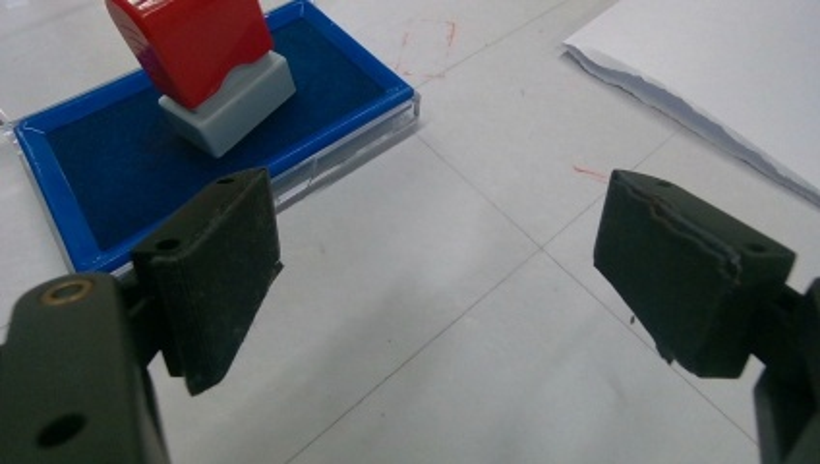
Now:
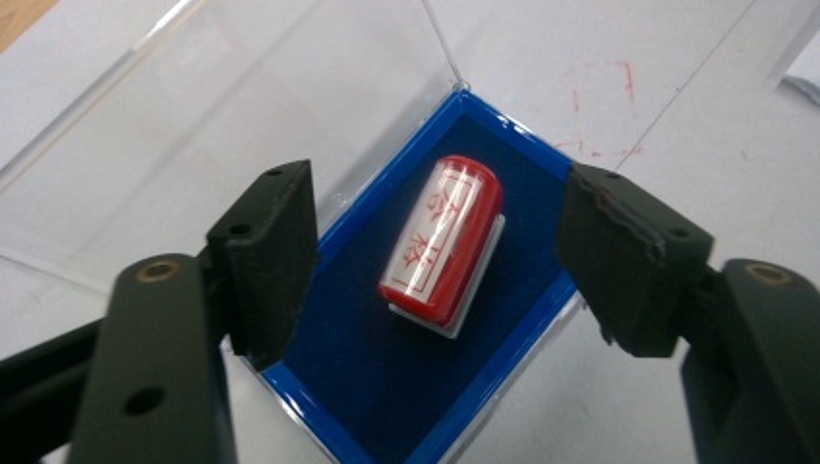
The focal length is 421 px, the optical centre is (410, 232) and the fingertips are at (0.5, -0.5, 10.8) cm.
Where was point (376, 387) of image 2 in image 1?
[128, 184]
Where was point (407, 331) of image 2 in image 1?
[179, 148]
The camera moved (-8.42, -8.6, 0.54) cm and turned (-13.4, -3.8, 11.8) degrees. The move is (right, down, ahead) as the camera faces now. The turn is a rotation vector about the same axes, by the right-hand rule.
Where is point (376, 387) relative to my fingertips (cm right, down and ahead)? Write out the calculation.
Same point in image 1: (128, 184)
Lens distortion: small
Without the rotation = (128, 184) rotated by (13.4, 3.8, -11.8) degrees = (143, 142)
Disparity in y = 142 - 387 = -245 px
Pixels from centre = 142 - 232 = -90 px
Depth = (focal length * move down - pixels from centre * move ahead) / disparity = (421 * (-8.6) - (-90) * 0.54) / (-245) = (-3620.6 - (-48.6)) / (-245) = -3572 / (-245) = 14.6 cm
Right of the camera = (x - centre x) * depth / focal length = (376 - 410) * 14.6 / 421 = -1.2 cm
Down from the camera = (y - centre y) * depth / focal length = (387 - 232) * 14.6 / 421 = 5.4 cm
From the fingertips = (right, down, depth) - fingertips = (-1.2, 5.4, 14.6) - (0.5, -0.5, 10.8) = (-1.7, 5.9, 3.8) cm
Is that point where the fingertips would close? no
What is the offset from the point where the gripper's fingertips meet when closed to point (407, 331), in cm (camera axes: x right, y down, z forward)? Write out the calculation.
Same point in image 1: (179, 148)
Lens distortion: small
Without the rotation = (179, 148) rotated by (13.4, 3.8, -11.8) degrees = (178, 94)
Disparity in y = 94 - 331 = -237 px
Pixels from centre = 94 - 232 = -138 px
Depth = (focal length * move down - pixels from centre * move ahead) / disparity = (421 * (-8.6) - (-138) * 0.54) / (-237) = (-3620.6 - (-74.52)) / (-237) = -3546.08 / (-237) = 15.0 cm
Right of the camera = (x - centre x) * depth / focal length = (407 - 410) * 15.0 / 421 = -0.1 cm
Down from the camera = (y - centre y) * depth / focal length = (331 - 232) * 15.0 / 421 = 3.5 cm
From the fingertips = (right, down, depth) - fingertips = (-0.1, 3.5, 15.0) - (0.5, -0.5, 10.8) = (-0.6, 4.0, 4.2) cm
Is that point where the fingertips would close? no
